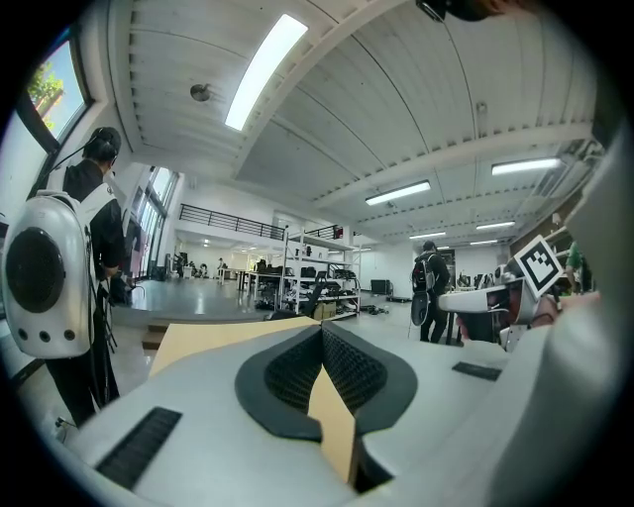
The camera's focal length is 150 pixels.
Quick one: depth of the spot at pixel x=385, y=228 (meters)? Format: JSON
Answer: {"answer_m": 4.84}
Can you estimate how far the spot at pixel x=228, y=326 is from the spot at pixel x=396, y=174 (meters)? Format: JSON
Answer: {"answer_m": 2.76}
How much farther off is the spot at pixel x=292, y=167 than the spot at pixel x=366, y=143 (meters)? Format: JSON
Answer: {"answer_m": 0.62}
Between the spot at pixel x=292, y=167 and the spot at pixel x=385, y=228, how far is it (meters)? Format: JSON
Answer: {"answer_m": 3.79}
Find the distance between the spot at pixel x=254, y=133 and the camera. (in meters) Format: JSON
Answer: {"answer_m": 1.40}
